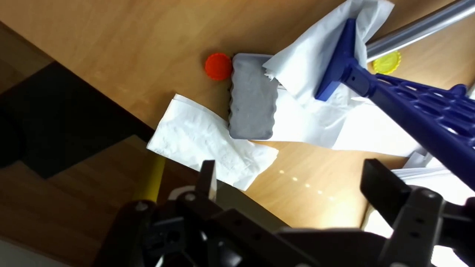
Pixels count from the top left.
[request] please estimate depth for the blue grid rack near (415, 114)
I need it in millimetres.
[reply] 209 millimetres
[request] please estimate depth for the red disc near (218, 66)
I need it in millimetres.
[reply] 317 millimetres
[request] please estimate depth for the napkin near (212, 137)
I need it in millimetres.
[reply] 370 millimetres
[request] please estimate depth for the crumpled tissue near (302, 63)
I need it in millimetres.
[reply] 313 millimetres
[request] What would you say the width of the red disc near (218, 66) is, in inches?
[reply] 1.3 inches
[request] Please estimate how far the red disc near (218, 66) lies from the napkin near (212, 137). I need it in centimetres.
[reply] 9.9 centimetres
